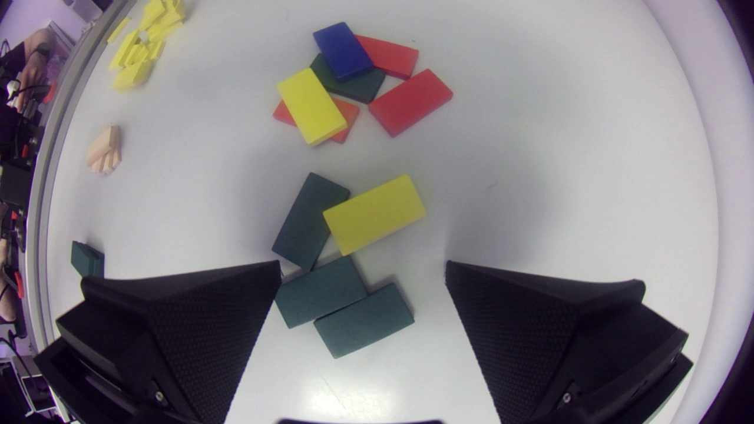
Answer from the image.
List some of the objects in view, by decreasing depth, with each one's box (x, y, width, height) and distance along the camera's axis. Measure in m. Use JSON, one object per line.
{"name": "red block", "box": [355, 35, 64, 45], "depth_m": 0.135}
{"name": "dark green block", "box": [310, 54, 75, 49], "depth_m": 0.132}
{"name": "blue block", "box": [313, 22, 61, 60], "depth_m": 0.131}
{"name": "red block", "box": [273, 98, 87, 46], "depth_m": 0.131}
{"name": "red block", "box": [368, 69, 85, 68], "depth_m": 0.130}
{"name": "yellow block", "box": [277, 68, 70, 77], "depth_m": 0.125}
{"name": "dark green block", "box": [272, 173, 78, 98], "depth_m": 0.121}
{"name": "yellow block", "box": [323, 175, 103, 81], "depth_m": 0.118}
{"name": "dark green block", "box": [275, 256, 92, 72], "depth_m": 0.116}
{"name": "dark green block", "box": [314, 283, 100, 75], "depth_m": 0.113}

